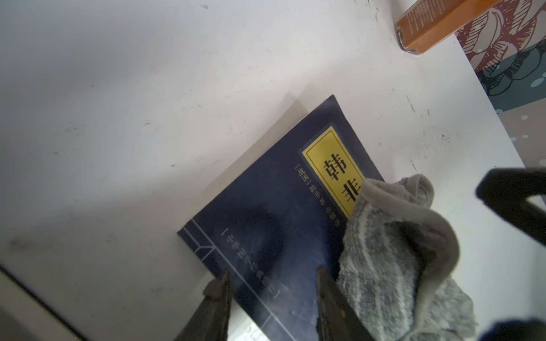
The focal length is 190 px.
From the wrist cam's point of view, where is the grey cloth at pixel (392, 251) relative to the gripper's aim, horizontally and vertically?

Right 6.3 centimetres / up 0.7 centimetres

Tell me how far the end effector's fingertips are from the book at pixel (266, 212).

Around 3.4 centimetres

Estimate depth: the grey cloth at pixel (392, 251).

Around 10.0 centimetres

